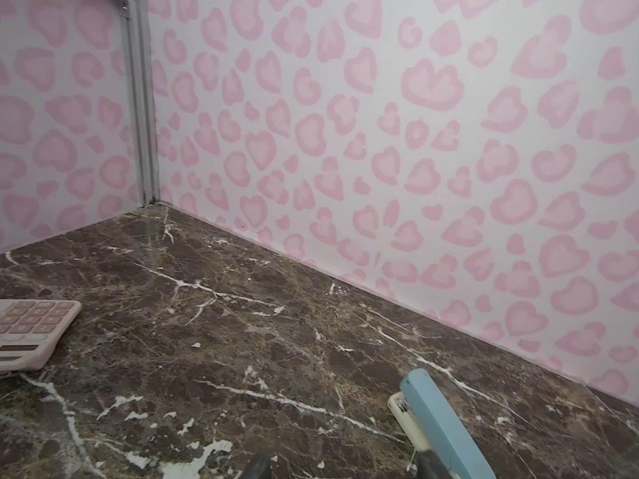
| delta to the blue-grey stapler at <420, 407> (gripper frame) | Right 9.7 cm, then down 22.2 cm, then forward 20.0 cm. |
